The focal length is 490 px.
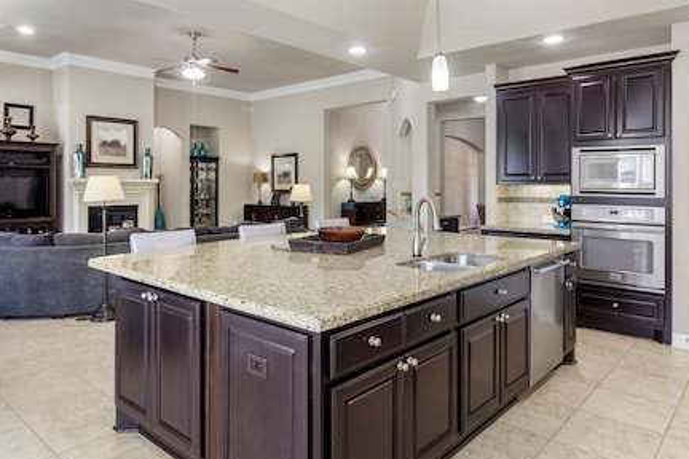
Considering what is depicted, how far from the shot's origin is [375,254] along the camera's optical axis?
3040 millimetres

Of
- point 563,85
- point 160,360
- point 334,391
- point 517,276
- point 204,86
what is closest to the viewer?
point 334,391

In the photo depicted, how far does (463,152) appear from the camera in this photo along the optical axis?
9884 mm

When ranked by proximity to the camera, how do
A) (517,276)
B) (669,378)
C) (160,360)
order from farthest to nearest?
(669,378), (517,276), (160,360)

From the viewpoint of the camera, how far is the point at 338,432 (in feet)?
5.70

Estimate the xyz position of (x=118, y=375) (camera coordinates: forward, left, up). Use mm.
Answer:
(2736, 1214, -776)

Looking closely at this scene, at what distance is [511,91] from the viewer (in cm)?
493

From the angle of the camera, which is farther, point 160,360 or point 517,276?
point 517,276

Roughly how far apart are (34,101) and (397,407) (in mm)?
8103

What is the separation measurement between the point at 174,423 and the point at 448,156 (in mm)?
7988

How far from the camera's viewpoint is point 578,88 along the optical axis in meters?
4.34

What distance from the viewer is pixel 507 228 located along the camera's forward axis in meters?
5.01

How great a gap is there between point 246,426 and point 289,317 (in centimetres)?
56

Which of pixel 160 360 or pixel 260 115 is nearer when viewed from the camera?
pixel 160 360

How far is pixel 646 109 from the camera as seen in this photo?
13.1 ft

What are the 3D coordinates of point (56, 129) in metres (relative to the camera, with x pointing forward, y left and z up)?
(7.76, 4.59, 1.61)

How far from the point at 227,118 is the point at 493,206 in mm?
6643

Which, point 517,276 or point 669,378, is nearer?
point 517,276

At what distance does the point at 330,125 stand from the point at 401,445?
26.3 ft

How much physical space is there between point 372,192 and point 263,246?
7624mm

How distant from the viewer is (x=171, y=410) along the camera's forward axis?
7.69ft

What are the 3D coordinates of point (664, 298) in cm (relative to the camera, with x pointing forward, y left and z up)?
(407, -268, -57)

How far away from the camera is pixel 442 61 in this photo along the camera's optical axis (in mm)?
2982
